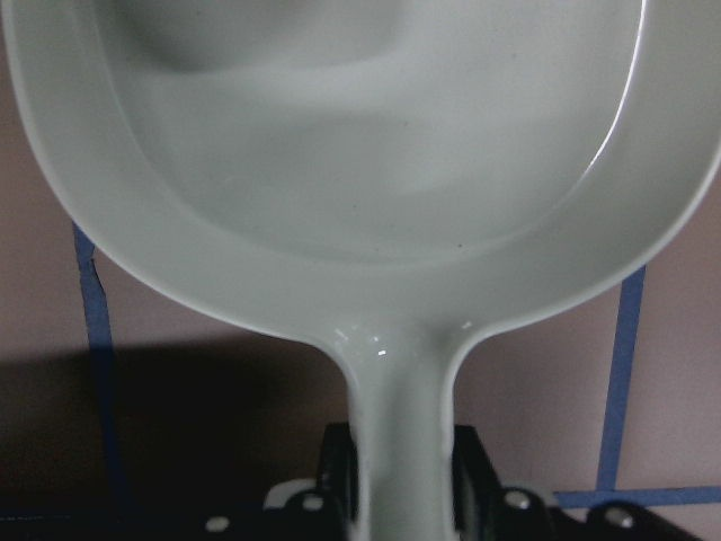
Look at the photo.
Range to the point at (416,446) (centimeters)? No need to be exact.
14
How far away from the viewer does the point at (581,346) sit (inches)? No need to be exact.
10
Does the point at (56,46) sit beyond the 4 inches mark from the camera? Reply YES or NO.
YES
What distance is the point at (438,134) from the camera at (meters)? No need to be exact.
0.19
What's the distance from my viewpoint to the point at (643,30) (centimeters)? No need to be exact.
18
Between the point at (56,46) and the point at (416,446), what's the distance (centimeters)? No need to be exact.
16
